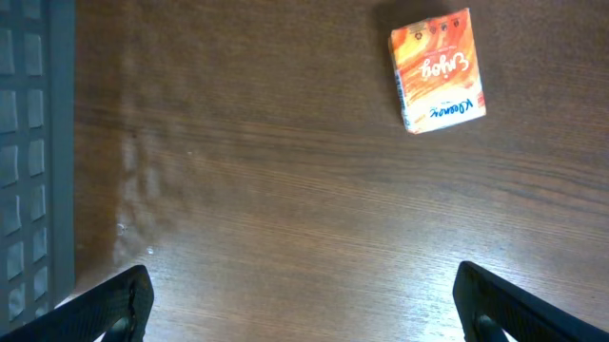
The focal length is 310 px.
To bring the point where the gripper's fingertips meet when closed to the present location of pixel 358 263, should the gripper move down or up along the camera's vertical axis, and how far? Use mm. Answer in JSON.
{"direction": "down", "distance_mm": 51}

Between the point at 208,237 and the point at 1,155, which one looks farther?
the point at 208,237

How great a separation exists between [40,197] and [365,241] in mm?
267

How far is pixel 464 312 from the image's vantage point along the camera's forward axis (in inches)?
3.56

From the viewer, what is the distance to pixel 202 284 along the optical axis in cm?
30.5

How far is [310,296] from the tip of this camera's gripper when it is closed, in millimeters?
222

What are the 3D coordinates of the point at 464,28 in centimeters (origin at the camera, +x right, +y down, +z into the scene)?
(10.8, -9.7, 20.7)

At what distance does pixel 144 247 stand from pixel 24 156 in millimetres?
127

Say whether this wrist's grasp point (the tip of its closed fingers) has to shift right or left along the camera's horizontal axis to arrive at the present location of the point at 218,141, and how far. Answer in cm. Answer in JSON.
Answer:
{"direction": "left", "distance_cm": 7.5}

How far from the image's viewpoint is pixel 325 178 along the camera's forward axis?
10.58 inches

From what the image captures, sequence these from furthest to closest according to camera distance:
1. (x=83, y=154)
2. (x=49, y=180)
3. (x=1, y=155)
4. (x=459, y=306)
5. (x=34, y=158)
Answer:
(x=83, y=154) > (x=49, y=180) > (x=34, y=158) > (x=1, y=155) > (x=459, y=306)

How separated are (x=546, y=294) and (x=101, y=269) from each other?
429 mm

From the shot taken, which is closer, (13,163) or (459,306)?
(459,306)

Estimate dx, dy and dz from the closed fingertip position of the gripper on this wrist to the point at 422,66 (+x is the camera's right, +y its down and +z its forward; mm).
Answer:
(83, -107, 120)

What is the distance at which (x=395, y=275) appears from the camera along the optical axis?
0.942 ft

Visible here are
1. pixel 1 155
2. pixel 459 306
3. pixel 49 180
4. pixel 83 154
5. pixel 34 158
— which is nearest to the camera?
pixel 459 306

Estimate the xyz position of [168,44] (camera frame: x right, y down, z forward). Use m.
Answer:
(-0.112, -0.105, 0.251)

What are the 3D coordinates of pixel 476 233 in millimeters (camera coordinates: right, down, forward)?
(150, 54, 271)

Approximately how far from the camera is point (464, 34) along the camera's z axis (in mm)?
208

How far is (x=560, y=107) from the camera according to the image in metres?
0.241

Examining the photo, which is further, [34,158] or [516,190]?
[516,190]

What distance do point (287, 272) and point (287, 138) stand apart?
0.420ft

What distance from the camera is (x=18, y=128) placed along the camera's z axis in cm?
20.4

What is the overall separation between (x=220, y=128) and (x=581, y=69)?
0.289 meters

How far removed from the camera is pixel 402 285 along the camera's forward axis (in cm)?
28.9

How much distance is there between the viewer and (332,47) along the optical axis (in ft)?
0.795

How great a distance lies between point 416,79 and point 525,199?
0.148 meters
